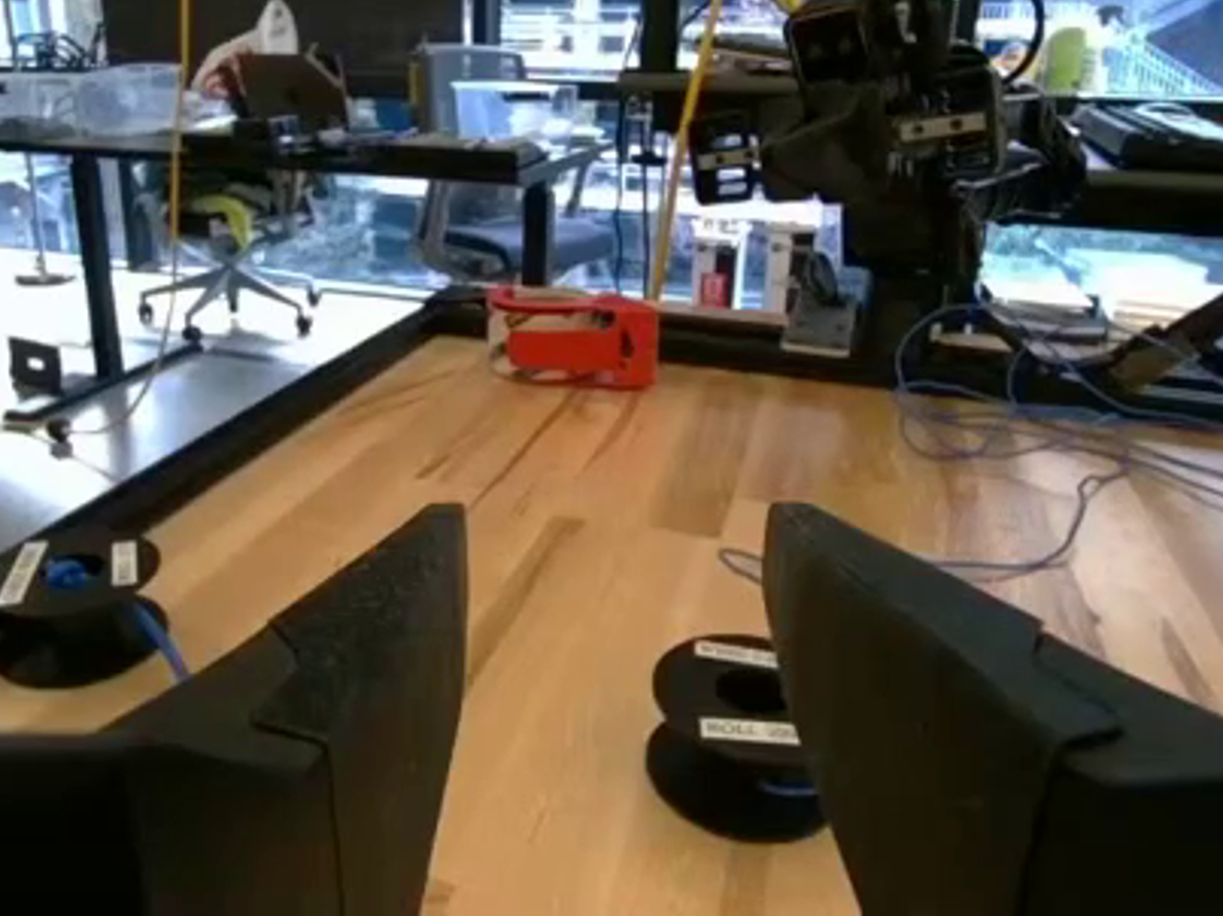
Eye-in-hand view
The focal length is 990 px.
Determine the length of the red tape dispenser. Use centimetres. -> 12.1
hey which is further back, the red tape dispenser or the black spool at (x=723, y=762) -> red tape dispenser
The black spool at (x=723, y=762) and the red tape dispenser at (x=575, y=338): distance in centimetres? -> 40.8
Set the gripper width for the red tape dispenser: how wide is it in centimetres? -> 6.5
